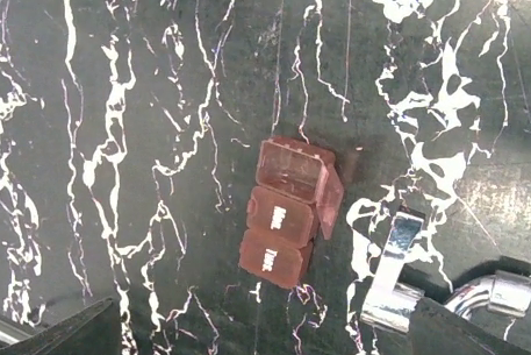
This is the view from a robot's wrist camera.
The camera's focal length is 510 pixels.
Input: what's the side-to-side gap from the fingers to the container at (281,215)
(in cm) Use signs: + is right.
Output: 1.0
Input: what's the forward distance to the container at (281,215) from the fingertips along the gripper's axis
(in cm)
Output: 11.7
